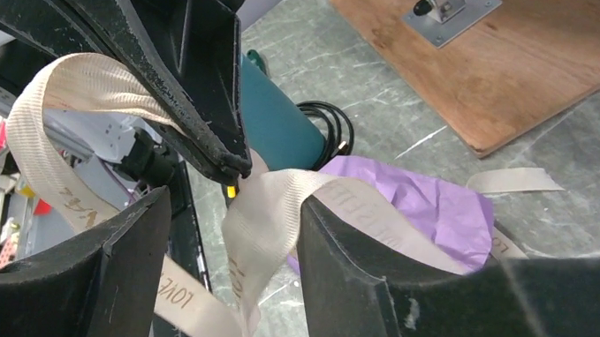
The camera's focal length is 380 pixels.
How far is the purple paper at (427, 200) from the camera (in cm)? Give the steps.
True size ≈ 16.3 cm
Endpoints: (360, 157), (491, 242)
Size in pixels = √((491 - 360)² + (242 - 157)²) = 156 px
Depth = focal length × true size / size in pixels = 380 × 16.3 / 156 = 39.7 cm
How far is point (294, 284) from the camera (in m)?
0.51
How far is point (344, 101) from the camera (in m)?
0.62
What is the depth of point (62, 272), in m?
0.07
